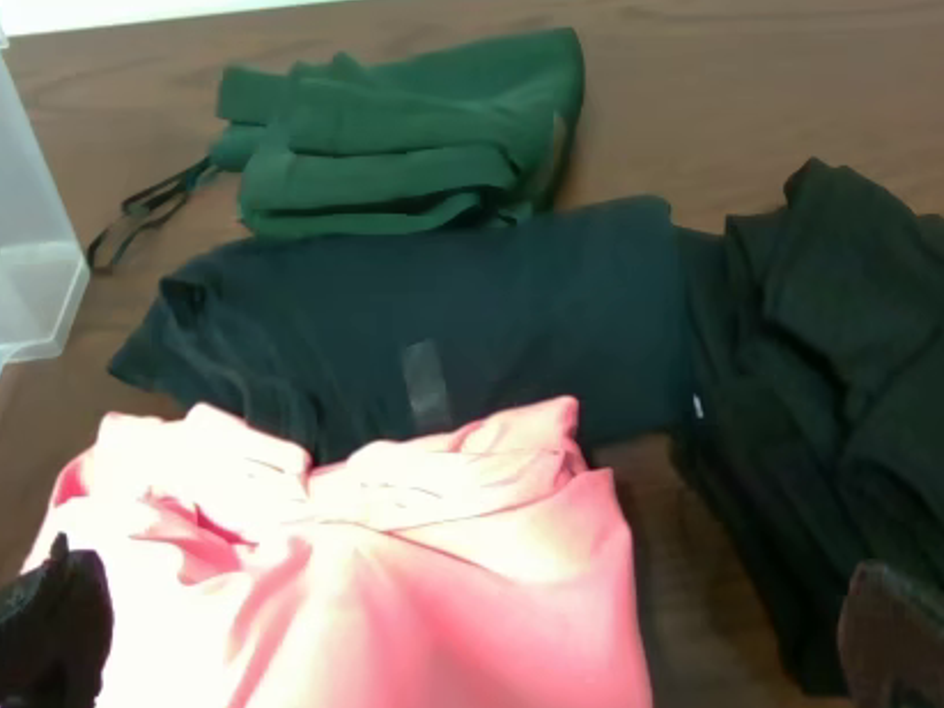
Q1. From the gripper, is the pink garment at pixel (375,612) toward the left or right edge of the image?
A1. left

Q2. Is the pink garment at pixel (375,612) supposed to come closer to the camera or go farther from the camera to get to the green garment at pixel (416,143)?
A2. farther

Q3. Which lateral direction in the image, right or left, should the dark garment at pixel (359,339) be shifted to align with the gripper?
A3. right

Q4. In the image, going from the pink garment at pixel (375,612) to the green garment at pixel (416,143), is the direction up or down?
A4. up

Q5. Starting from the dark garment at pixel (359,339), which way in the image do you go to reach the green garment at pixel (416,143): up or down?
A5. up

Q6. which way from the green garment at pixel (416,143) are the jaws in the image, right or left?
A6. right

